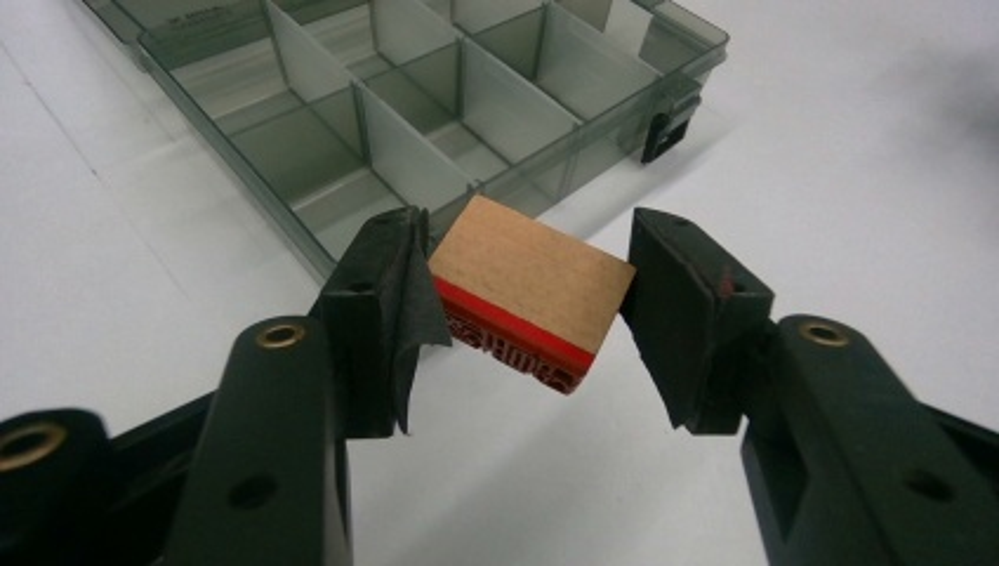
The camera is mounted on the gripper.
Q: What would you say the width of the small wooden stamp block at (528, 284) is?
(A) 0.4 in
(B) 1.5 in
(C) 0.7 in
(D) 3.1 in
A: (B)
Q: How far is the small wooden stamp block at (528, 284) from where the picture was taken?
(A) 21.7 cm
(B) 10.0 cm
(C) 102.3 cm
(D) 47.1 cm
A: (B)
